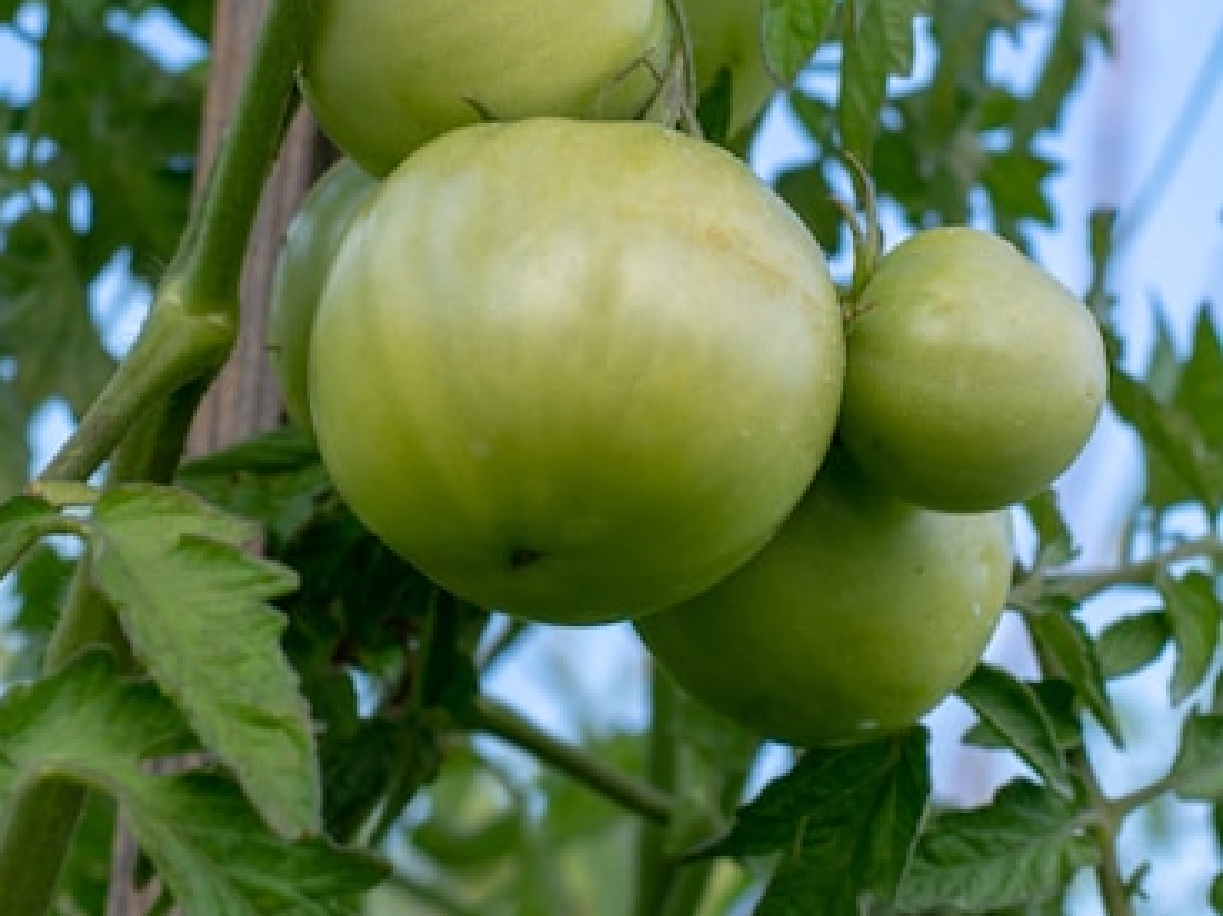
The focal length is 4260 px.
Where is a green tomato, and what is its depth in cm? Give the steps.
Location: (578, 364)
Edge pixels: (311, 378), (838, 351)
Size in the image = √((838 − 311)² + (378 − 351)²) = 528 px
Physical size ≈ 7.4 cm
Distance from the camera = focal length × physical size / size in the image = 4260 × 7.4 / 528 = 59.7 cm
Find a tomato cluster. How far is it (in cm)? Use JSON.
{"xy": [644, 308], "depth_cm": 59.3}
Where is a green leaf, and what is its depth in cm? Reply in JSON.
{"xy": [248, 897], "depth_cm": 56.3}
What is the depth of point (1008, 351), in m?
0.626
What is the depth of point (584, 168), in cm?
60.5
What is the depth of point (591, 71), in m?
0.642
